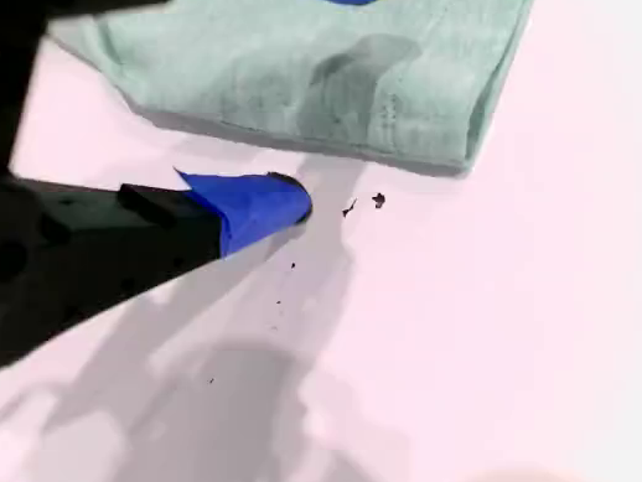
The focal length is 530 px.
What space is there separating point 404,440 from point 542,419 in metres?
0.030

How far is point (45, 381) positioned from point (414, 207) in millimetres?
123

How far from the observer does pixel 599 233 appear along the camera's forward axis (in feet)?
0.389

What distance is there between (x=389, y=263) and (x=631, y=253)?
0.056 metres

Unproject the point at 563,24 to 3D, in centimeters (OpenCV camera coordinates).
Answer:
(6.8, -6.7, 14.5)

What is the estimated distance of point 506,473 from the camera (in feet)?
0.355

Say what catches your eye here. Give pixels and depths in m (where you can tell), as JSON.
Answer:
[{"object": "bare table", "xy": [534, 306], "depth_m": 0.118}, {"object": "shirt", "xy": [435, 72]}]

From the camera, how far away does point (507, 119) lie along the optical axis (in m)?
0.140

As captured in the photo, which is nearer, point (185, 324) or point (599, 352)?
point (599, 352)

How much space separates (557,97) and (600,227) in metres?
0.043

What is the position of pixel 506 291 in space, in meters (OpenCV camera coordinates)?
(0.043, 0.013, 0.122)

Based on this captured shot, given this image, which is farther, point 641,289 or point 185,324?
point 185,324

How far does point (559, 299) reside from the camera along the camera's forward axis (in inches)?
4.59

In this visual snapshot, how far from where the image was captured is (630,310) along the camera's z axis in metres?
0.110

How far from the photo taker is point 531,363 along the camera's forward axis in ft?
0.375

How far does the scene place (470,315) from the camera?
0.124 metres

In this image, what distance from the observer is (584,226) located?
12.1 centimetres
